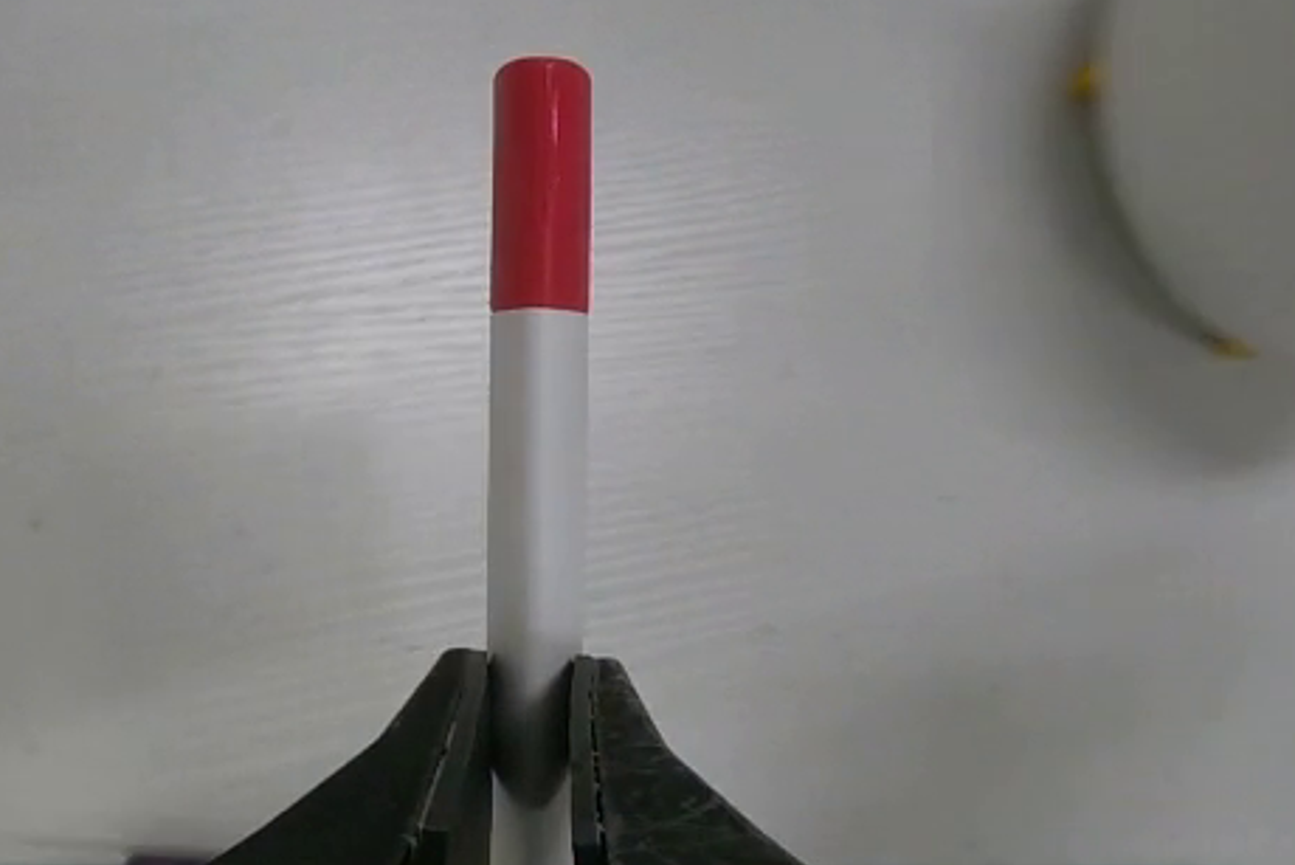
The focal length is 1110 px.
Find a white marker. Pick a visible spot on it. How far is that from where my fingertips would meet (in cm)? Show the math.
Where the fingertips would meet: at (536, 677), depth ≈ 14.9 cm
White marker: at (544, 91), depth ≈ 13.8 cm
Ahead = object depth - fingertip depth = 13.8 - 14.9 = -1.1 cm
Right of the fingertips ≈ 0.1 cm
Down from the fingertips ≈ -7.5 cm
Total distance = sqrt(ahead^2 + right^2 + down^2) = sqrt((-1.1)^2 + 0.1^2 + (-7.5)^2) = 7.6 cm
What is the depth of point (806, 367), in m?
0.276
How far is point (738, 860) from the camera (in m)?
0.080
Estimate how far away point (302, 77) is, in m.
0.237
